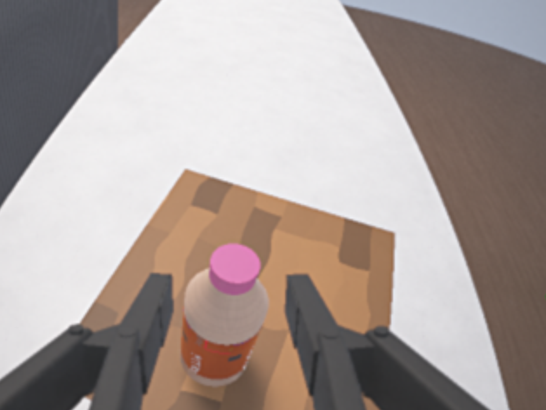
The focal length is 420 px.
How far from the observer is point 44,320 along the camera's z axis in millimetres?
318

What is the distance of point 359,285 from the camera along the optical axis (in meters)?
0.42

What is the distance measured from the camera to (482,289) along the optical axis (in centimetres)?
149.1

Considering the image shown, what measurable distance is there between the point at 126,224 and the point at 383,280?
11.06 inches

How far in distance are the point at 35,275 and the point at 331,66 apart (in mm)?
701

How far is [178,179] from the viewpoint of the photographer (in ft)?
1.60

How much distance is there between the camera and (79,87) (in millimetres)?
1152

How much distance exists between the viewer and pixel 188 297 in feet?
0.87

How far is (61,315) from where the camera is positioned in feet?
1.07

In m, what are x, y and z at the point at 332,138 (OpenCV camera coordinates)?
(0.093, -0.101, 0.625)

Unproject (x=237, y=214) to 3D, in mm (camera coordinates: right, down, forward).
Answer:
(-40, 11, 466)

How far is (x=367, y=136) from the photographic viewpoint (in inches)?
25.59
